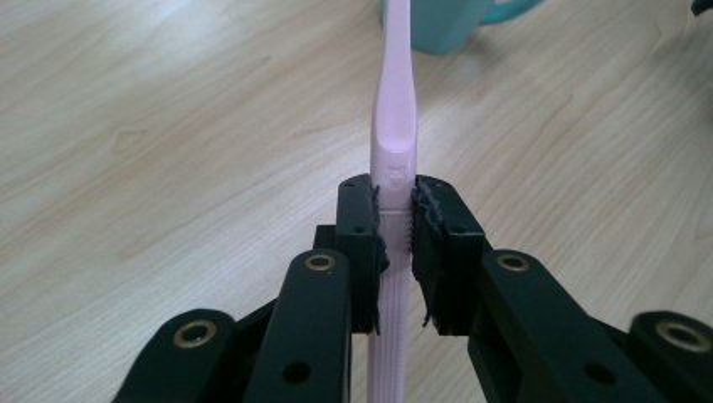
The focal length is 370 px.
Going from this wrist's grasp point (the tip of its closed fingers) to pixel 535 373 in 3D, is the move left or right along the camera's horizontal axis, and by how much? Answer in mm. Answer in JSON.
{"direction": "right", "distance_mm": 17}

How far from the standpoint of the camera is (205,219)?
0.652 ft

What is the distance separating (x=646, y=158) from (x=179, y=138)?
0.319 meters

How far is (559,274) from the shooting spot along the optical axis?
0.727 feet

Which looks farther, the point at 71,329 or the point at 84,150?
the point at 84,150

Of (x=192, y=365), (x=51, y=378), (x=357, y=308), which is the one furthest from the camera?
(x=51, y=378)

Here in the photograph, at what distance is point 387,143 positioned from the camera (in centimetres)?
10.1

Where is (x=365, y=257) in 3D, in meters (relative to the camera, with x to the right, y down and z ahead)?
(0.002, 0.012, 0.079)

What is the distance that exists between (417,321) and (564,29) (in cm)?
26.8

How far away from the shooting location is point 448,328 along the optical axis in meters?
0.083

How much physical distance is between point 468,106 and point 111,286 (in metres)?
0.239

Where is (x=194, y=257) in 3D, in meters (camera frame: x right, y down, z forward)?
(-0.085, 0.029, 0.191)

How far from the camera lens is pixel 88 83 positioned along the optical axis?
0.215 m

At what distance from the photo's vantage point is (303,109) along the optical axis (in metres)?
0.232

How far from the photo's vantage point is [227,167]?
21.1cm

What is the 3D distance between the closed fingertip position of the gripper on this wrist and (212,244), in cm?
12.2

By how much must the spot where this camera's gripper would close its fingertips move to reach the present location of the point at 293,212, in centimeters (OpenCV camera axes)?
(-4.6, 0.4, 9.6)

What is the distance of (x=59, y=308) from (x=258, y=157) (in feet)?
0.400

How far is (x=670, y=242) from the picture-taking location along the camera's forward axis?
242mm

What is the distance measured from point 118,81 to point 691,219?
15.27 inches

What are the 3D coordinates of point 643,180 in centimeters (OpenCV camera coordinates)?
(20.3, -1.5, 25.6)

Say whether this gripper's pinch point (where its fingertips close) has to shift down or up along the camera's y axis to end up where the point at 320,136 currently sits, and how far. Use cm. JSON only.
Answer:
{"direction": "up", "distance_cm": 4.2}

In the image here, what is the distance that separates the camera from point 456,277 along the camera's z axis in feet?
0.260

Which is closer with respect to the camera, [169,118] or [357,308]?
[357,308]

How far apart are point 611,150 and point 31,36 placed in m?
0.388

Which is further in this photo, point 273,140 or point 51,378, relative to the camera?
point 273,140

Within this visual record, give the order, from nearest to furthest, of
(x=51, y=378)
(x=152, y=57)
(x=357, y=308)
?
(x=357, y=308), (x=51, y=378), (x=152, y=57)
